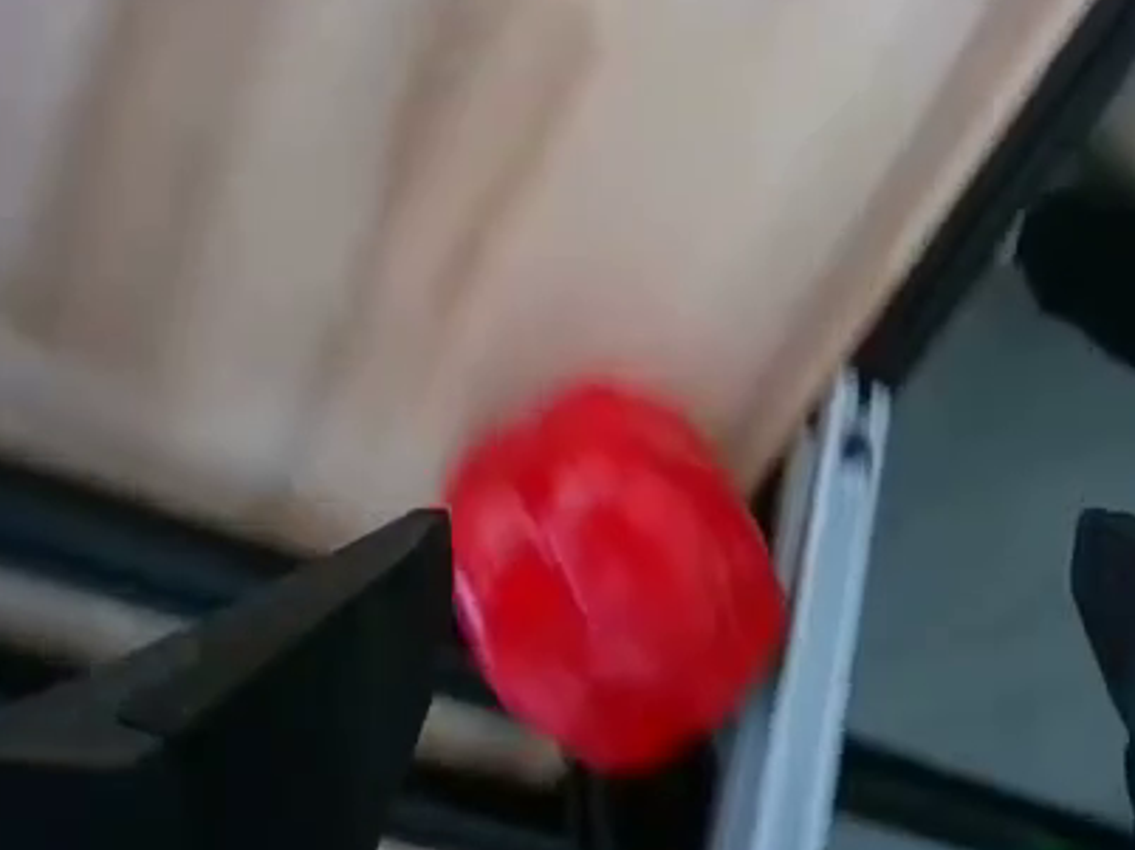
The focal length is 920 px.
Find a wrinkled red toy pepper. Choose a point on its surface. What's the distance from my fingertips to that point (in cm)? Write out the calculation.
Where the fingertips would meet: pixel (770, 547), depth ≈ 11.0 cm
Wrinkled red toy pepper: pixel (611, 560), depth ≈ 20.1 cm
Ahead = object depth − fingertip depth = 20.1 − 11.0 = 9.1 cm
Right of the fingertips ≈ -2.6 cm
Down from the fingertips ≈ 1.9 cm
Straight-line distance = √(ahead² + right² + down²) = √(9.1² + (-2.6)² + 1.9²) = 9.7 cm
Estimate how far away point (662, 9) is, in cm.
20.8
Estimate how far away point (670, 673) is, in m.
0.207
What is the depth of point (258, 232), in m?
0.211
